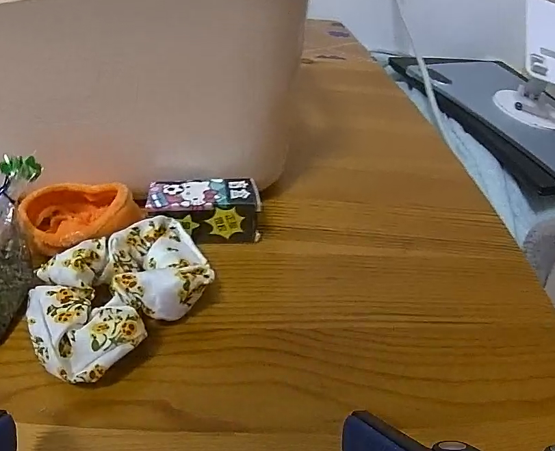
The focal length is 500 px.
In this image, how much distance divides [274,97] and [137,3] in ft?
0.25

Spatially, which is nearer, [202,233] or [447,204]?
[202,233]

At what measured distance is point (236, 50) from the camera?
0.21 m

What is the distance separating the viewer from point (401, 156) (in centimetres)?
34.1

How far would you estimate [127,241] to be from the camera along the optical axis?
205 mm

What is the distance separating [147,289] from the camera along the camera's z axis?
0.618 ft

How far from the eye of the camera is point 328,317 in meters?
0.21

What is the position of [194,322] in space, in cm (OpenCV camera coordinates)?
(-3.3, 3.9, 20.2)

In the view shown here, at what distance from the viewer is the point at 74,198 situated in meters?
0.24

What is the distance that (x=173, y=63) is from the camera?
0.693ft

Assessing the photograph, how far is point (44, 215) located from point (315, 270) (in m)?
0.13

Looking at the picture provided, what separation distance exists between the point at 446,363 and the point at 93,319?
0.14 meters

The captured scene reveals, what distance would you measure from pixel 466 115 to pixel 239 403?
0.49 meters

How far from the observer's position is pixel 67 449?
148 mm

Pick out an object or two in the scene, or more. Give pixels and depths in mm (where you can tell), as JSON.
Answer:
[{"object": "orange cloth", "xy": [81, 217]}, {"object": "white phone stand", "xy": [546, 63], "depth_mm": 490}, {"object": "dark cartoon box", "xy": [207, 211], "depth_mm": 233}, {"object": "beige bin", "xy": [67, 84], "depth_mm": 208}, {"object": "floral scrunchie", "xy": [115, 289], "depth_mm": 188}]

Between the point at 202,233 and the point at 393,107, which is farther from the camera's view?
the point at 393,107

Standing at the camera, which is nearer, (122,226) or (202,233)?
(122,226)

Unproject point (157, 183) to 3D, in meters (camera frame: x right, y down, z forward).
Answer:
(-0.057, -0.021, 0.242)
